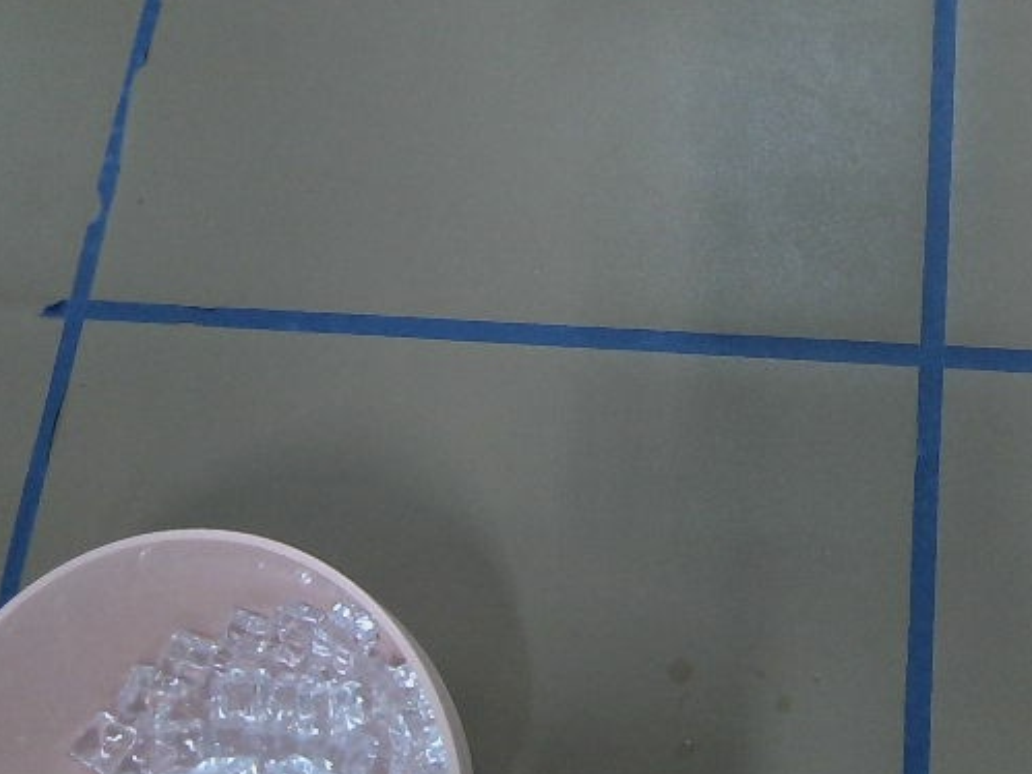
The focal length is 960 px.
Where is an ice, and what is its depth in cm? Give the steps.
Location: (104, 743)
Edges: (90, 766), (119, 723)
Size in the image = √((119 - 90)² + (766 - 723)²) = 52 px
Actual size ≈ 1.9 cm
Distance = focal length × actual size / size in the image = 960 × 1.9 / 52 = 35.1 cm
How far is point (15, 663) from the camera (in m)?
0.347
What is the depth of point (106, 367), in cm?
45.7
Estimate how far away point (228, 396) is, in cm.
44.6
